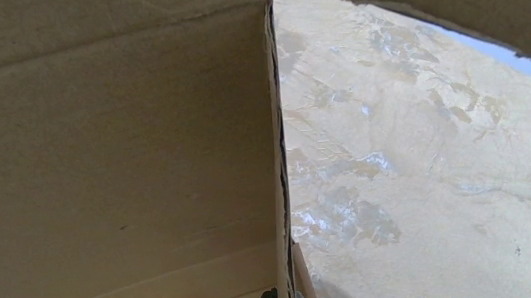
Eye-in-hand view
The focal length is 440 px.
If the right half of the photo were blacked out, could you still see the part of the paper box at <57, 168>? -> Yes
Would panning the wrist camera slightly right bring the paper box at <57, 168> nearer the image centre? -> No
